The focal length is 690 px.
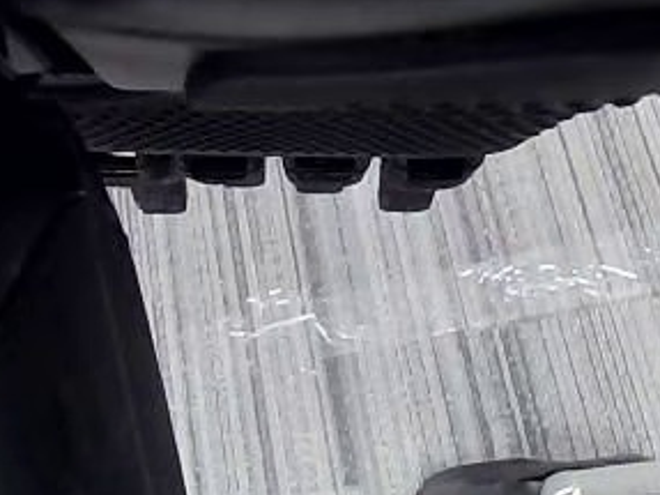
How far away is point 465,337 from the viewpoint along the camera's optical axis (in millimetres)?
610

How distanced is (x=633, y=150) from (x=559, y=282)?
0.129m

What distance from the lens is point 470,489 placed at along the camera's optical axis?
0.556 metres

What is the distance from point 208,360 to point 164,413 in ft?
1.840

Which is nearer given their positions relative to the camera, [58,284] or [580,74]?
[58,284]

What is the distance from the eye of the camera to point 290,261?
25.41 inches

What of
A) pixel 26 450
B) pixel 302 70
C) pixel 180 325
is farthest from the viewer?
pixel 180 325

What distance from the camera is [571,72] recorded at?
0.212ft

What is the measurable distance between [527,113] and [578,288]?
56.8 centimetres

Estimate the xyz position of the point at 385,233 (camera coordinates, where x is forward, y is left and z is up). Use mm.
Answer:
(645, -48, 10)

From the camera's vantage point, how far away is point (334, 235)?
2.128 feet

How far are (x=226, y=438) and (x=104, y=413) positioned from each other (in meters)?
0.578

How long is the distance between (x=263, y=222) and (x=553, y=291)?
0.848ft

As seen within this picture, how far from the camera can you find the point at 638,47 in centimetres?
6.3

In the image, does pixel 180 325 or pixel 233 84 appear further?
pixel 180 325

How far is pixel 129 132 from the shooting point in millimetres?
73

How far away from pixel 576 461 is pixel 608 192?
0.229m

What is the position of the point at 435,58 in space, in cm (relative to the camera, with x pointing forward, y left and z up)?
(6.1, -0.8, 1.5)

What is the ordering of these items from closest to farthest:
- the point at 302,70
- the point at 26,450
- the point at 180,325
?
the point at 26,450 → the point at 302,70 → the point at 180,325

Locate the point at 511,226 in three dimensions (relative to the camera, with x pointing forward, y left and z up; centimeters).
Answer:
(63.6, -15.4, 1.5)

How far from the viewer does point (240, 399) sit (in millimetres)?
609

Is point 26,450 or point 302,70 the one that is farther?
point 302,70

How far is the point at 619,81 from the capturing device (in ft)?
0.221
